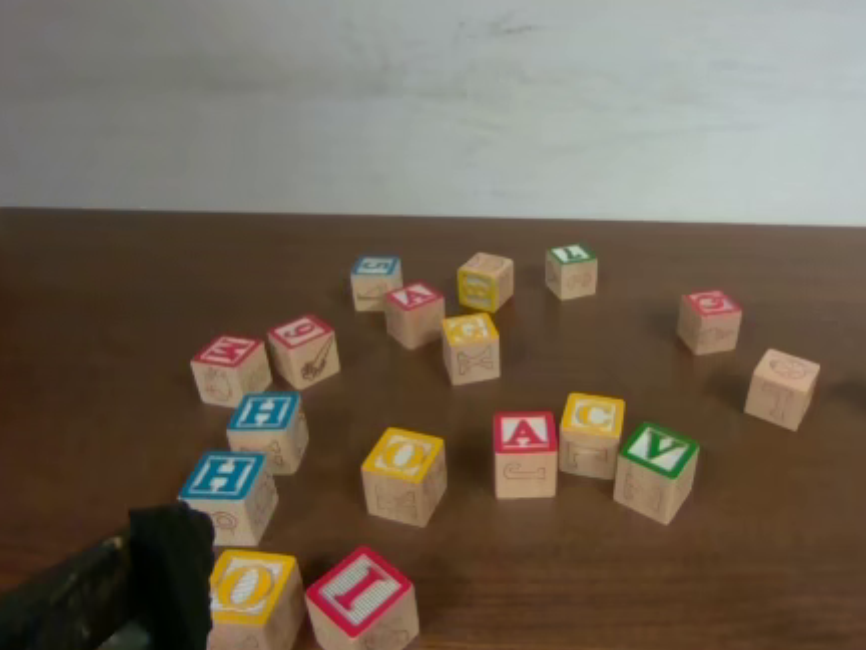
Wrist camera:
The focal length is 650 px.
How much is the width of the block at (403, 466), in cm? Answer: Around 4.1 cm, I'd say.
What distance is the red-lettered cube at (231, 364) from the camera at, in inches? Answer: 14.4 in or so.
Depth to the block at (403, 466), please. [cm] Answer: Estimated at 29.9 cm.
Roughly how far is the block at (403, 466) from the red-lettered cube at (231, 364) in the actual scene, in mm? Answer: Close to 135 mm.
